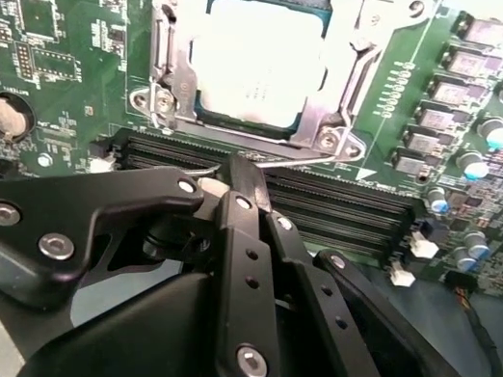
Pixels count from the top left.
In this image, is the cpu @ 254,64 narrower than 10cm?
yes

